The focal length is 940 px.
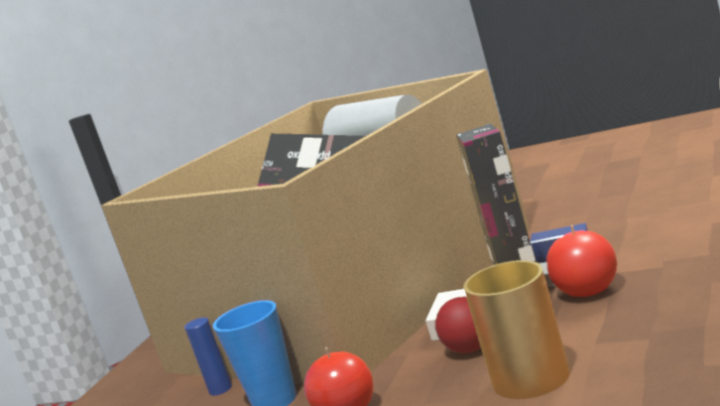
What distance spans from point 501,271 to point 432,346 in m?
0.156

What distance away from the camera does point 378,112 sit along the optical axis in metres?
1.133

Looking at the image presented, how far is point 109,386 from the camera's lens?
1.146 metres

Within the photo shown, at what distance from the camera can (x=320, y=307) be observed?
3.030ft

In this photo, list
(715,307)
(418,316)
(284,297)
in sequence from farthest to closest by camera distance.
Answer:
(418,316)
(284,297)
(715,307)

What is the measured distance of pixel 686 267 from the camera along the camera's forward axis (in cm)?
98.6

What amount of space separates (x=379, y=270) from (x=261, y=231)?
0.455 ft

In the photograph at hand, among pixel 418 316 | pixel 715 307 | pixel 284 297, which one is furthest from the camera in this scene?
pixel 418 316

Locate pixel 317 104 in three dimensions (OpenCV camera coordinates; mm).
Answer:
(-61, -142, 1354)

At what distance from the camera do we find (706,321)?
86.6cm

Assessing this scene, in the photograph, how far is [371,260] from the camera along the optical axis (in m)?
0.981

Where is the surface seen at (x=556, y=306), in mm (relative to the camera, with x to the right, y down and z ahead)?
(206, 108, 989)

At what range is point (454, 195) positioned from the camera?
1106 millimetres

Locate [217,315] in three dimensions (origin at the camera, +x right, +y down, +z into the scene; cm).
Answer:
(-15.7, 12.4, 102.9)

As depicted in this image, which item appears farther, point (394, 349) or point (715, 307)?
point (394, 349)

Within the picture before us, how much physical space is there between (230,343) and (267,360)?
1.59 inches

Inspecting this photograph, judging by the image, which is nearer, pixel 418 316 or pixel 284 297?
pixel 284 297

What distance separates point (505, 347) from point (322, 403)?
6.94 inches

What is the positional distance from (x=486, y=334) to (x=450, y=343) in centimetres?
10.7

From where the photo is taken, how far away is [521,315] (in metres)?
0.805

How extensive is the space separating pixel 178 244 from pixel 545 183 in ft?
2.028

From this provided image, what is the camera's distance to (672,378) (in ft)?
2.590
